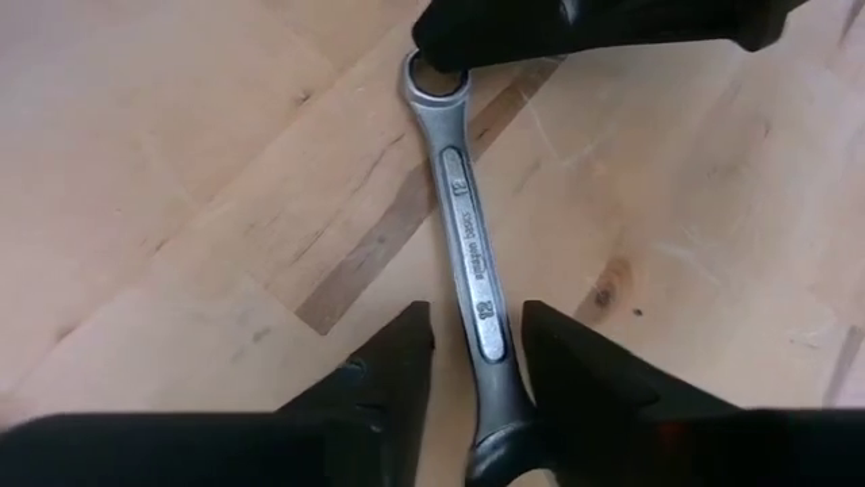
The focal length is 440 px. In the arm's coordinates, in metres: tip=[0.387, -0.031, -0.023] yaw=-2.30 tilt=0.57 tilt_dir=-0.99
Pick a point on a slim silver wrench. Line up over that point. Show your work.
Slim silver wrench: at (506, 410)
Where the gripper would land: (476, 324)
Gap right in the image ≈ 0.000 m
Gap up in the image ≈ -0.018 m
Image right, in the arm's axes = (cos(yaw), sin(yaw)) = (cos(-2.30), sin(-2.30)) = (-0.666, -0.746)
Image up, in the arm's axes = (-sin(yaw), cos(yaw)) = (0.746, -0.666)
Move = gap right × image right + gap up × image up = 0.000 × (-0.666, -0.746) + (-0.018) × (0.746, -0.666) = (-0.013, 0.012) m
Target = tip + move = (0.387, -0.031) + (-0.013, 0.012) = (0.374, -0.019) m
Distance to move = √((-0.013)² + 0.012²) = 0.018 m
Lined up before the move (within 0.02 m)? 0.018 < 0.02, so yes
